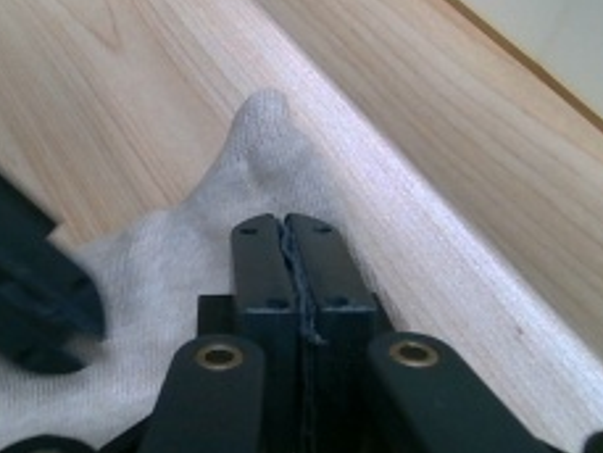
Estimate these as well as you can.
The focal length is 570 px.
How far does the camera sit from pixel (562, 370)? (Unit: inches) 5.4 inches
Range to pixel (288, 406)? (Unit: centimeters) 6.9 centimeters
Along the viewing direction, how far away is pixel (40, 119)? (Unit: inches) 6.6 inches
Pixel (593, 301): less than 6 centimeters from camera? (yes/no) no
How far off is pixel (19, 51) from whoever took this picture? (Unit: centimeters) 17.6 centimeters
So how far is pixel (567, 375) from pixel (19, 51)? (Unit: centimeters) 18.1 centimeters
